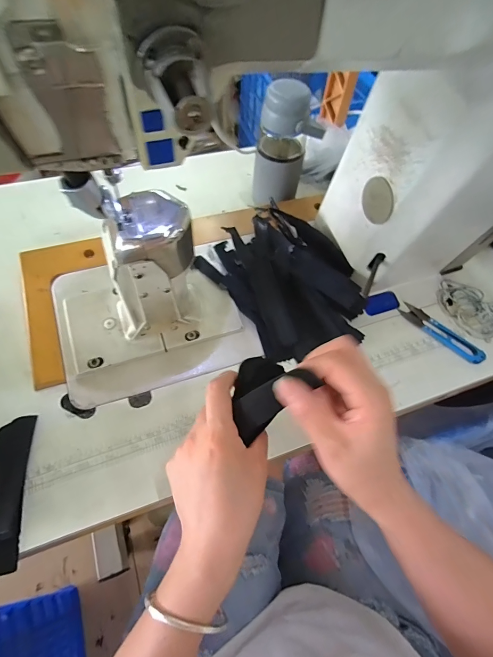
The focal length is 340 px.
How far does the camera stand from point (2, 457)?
1.136ft

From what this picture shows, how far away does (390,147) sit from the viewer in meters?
0.324

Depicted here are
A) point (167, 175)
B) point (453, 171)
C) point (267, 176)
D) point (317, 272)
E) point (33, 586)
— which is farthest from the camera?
point (33, 586)

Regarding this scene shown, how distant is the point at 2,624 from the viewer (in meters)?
0.593

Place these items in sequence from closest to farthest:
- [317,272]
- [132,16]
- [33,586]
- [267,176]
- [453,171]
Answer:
[132,16]
[453,171]
[317,272]
[267,176]
[33,586]

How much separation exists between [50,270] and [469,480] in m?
0.672

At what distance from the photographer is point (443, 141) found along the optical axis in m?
0.276

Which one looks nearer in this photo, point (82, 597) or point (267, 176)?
point (267, 176)

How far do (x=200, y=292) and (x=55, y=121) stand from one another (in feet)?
0.929

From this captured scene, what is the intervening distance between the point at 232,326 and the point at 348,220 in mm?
191

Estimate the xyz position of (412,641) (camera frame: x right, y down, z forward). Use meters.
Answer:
(0.206, 0.387, 0.422)

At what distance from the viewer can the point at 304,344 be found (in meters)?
0.423

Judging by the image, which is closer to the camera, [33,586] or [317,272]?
[317,272]

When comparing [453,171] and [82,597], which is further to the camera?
[82,597]

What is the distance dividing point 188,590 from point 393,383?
30.4 cm

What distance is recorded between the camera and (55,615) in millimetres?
752

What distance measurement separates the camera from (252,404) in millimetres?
271

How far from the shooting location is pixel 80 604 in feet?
3.000

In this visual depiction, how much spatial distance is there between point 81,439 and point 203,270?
0.243 metres

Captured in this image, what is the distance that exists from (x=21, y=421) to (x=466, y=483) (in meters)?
0.613

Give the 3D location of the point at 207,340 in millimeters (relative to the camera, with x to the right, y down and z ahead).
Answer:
(-48, 15, 417)

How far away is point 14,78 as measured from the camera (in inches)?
5.24

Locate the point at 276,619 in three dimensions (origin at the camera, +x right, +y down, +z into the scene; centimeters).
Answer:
(3.3, 32.8, 38.4)
